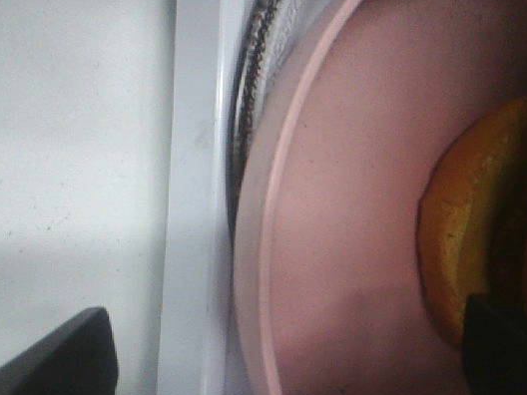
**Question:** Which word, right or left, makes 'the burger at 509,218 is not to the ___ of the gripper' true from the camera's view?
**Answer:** left

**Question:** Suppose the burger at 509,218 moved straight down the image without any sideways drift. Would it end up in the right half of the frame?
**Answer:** yes

